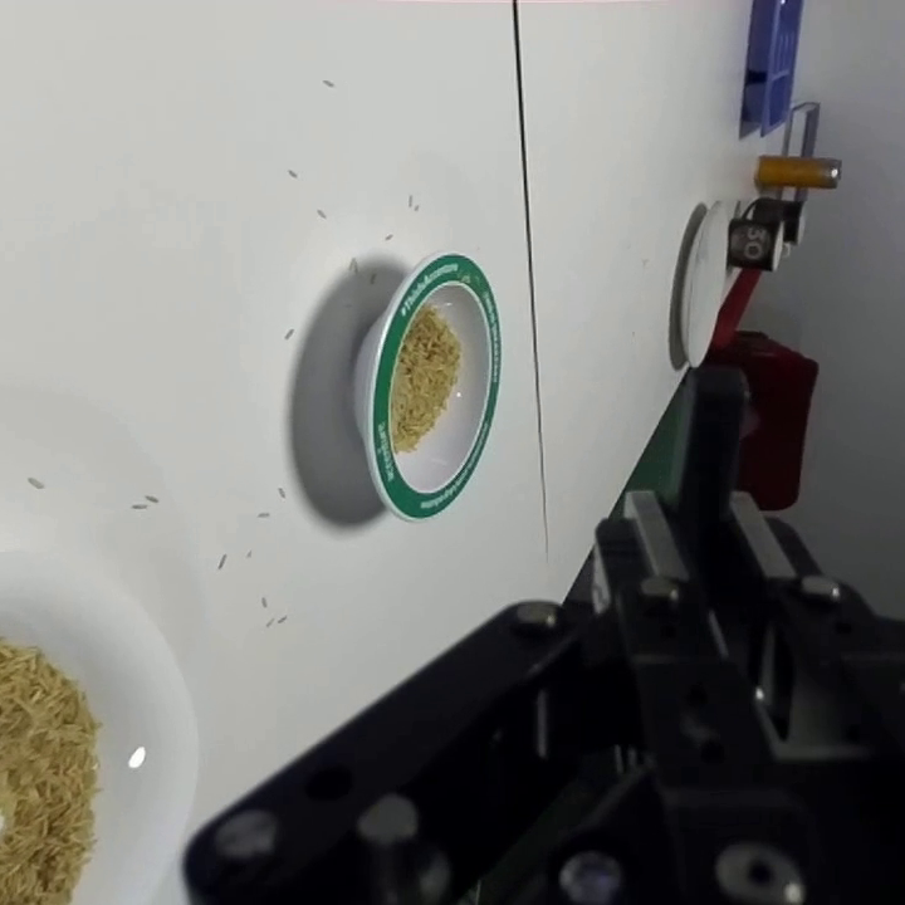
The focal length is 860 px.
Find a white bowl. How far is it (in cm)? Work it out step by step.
Pixel: (451, 293)
Endpoints: (427, 258), (427, 517)
Apparent span = 517 − 258 = 259 px
True span ≈ 16.1 cm
Depth = focal length × true span ÷ apparent span = 860 × 16.1 ÷ 259 = 53.5 cm
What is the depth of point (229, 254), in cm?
40.2
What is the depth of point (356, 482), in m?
0.54
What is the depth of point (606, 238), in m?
0.91
